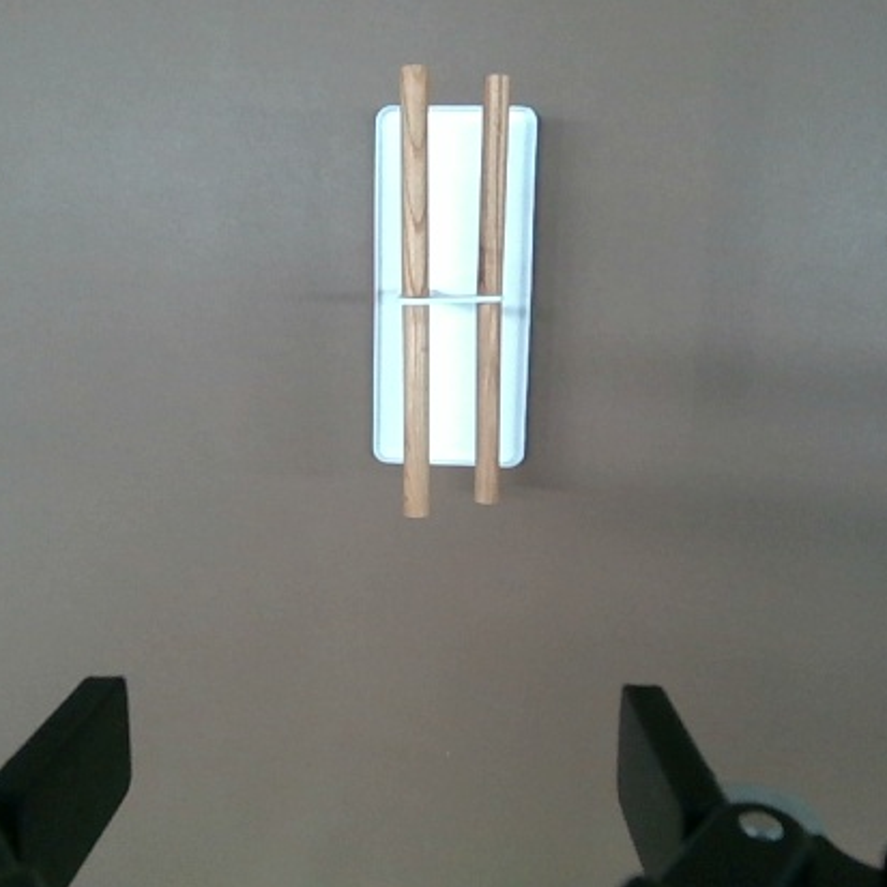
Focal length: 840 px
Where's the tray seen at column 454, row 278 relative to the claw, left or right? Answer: right
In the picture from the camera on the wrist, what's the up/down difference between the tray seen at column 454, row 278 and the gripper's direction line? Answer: up 0.121 m
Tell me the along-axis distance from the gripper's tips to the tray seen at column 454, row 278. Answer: ~0.412 m
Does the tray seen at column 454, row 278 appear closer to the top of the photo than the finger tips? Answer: yes
